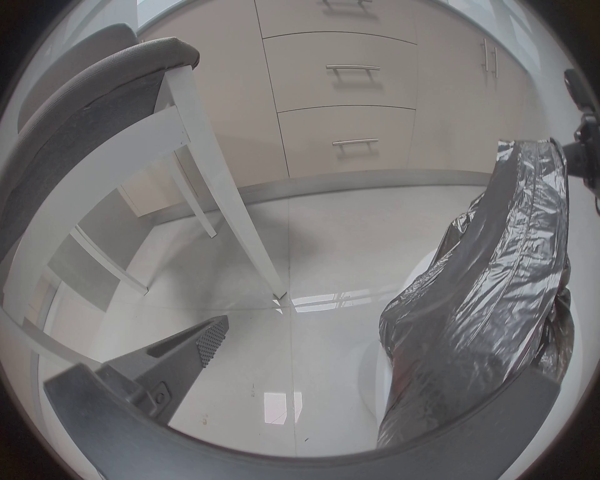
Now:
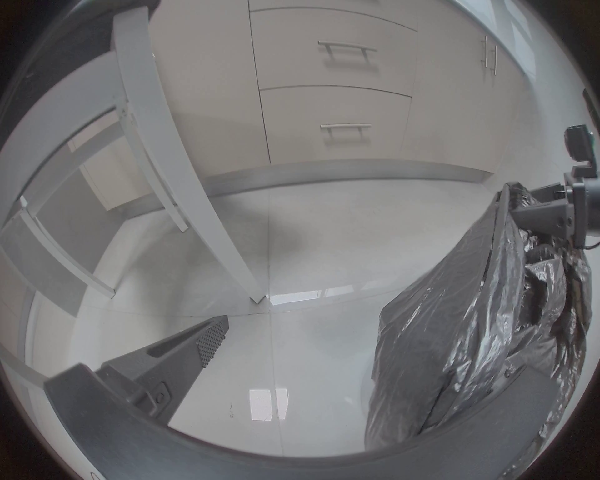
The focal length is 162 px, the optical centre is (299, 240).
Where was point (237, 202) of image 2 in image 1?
[261, 210]
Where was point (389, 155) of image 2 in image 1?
[398, 165]
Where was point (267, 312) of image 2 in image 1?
[288, 310]
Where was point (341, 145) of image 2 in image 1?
[353, 159]
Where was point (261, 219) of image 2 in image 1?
[282, 226]
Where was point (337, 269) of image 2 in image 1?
[349, 270]
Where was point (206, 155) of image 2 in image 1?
[232, 170]
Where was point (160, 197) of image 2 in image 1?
[192, 205]
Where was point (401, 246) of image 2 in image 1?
[408, 250]
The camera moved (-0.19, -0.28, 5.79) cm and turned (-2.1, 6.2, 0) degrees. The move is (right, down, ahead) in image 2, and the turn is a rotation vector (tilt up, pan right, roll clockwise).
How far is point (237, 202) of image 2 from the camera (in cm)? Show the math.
Match in image 1: (261, 210)
Lens distortion: small
With the camera's turn undone = (261, 210) rotated by (2.1, -6.2, 0) degrees = (242, 203)
Parallax in x = 242 - 237 = 5 px, too small to triangulate
Estimated depth ≈ 55.7 cm
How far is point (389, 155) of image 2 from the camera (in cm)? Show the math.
Match in image 1: (398, 165)
Lens distortion: too large to triangulate
Estimated depth ≈ 48.2 cm
